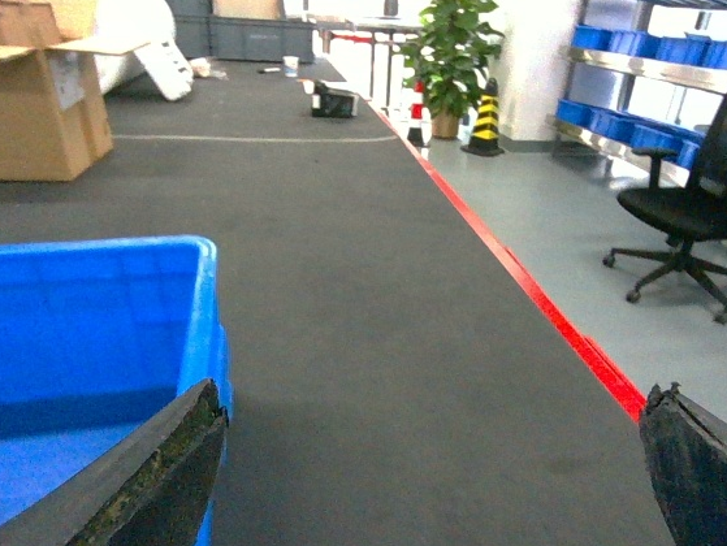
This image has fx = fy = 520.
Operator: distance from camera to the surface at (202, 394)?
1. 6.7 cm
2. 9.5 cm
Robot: 2. 9.5 cm
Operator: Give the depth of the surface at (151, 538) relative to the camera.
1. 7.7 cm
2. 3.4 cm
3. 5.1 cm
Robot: 1. 7.7 cm
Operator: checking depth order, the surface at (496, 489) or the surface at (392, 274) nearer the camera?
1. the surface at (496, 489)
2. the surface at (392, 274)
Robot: 1. the surface at (496, 489)
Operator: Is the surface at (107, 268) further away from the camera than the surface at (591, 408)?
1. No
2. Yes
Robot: 1. No
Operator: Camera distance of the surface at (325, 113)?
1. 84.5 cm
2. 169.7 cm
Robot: 2. 169.7 cm
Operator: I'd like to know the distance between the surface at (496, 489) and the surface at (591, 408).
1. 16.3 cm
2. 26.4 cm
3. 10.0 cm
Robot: 1. 16.3 cm
